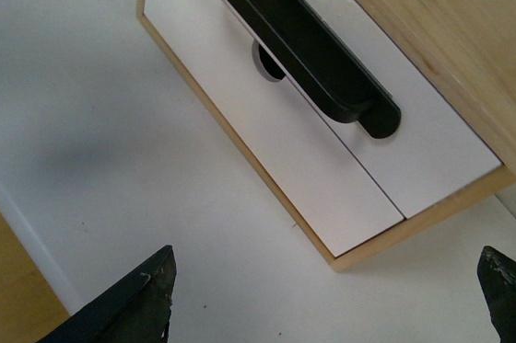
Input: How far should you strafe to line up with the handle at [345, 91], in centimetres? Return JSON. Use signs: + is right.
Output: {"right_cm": 2.5}
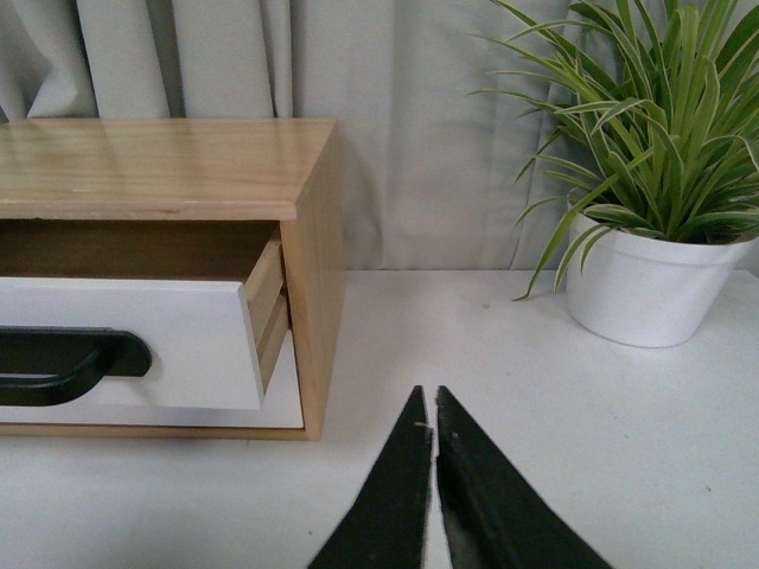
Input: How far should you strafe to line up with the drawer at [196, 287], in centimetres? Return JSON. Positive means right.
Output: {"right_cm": -9.4}
